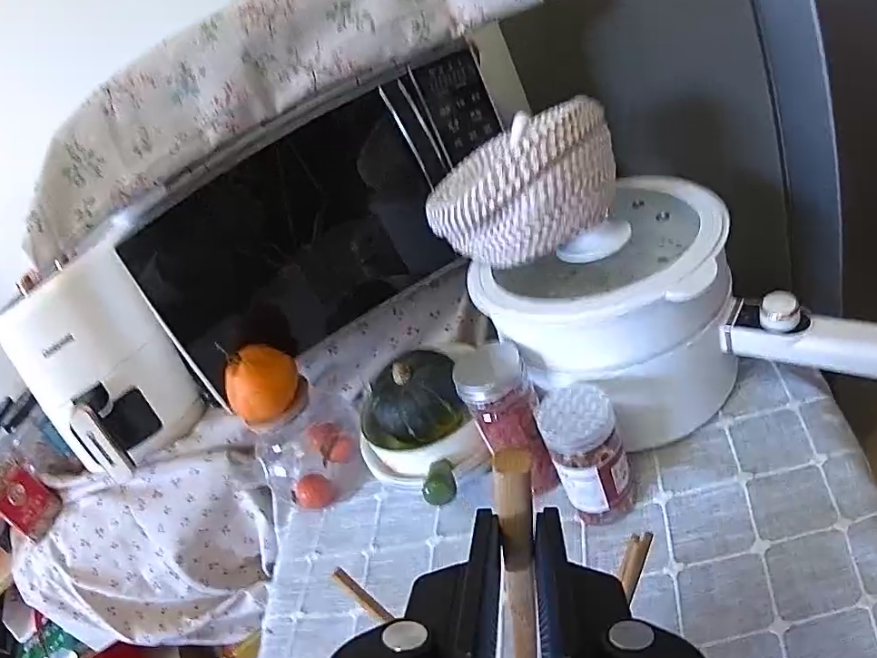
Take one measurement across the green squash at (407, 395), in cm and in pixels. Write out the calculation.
True size ≈ 9.0 cm
Opposite edges: (397, 359), (422, 446)
Size in pixels = √((422 - 397)² + (446 - 359)²) = 91 px
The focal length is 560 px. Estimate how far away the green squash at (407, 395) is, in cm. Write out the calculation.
Distance from the camera = focal length × true size / size in pixels = 560 × 9.0 / 91 = 55.4 cm
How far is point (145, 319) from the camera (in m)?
0.604
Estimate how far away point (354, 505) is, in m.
0.589
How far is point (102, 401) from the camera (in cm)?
56.1
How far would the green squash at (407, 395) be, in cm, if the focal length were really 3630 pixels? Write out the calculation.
Distance from the camera = focal length × true size / size in pixels = 3630 × 9.0 / 91 = 359.0 cm
